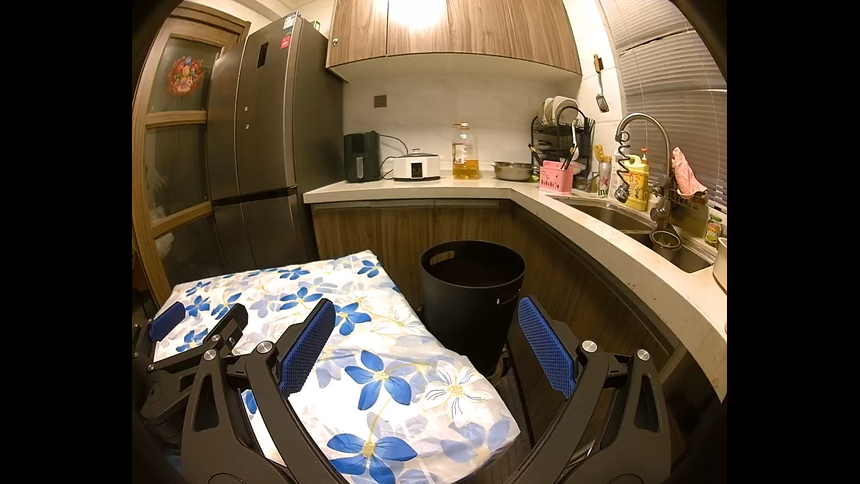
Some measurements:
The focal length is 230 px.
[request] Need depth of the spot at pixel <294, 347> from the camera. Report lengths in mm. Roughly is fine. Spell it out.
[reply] Seventy-two millimetres
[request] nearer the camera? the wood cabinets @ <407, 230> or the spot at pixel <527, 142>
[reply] The wood cabinets @ <407, 230>
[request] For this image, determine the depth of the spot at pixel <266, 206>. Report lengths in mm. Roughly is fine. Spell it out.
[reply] Eight hundred eighty-three millimetres
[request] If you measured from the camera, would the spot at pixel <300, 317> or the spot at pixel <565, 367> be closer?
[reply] The spot at pixel <565, 367>
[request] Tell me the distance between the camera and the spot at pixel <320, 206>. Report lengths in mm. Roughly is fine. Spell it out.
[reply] One thousand thirteen millimetres
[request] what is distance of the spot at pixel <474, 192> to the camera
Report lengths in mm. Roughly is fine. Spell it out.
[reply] Nine hundred forty-six millimetres
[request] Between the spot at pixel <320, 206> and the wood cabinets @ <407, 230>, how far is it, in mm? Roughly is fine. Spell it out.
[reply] Four hundred forty-eight millimetres
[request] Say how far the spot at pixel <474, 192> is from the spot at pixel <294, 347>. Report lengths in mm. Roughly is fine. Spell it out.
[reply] Nine hundred forty-one millimetres
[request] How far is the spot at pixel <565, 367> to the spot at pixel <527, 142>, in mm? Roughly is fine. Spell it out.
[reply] One thousand six hundred eight millimetres
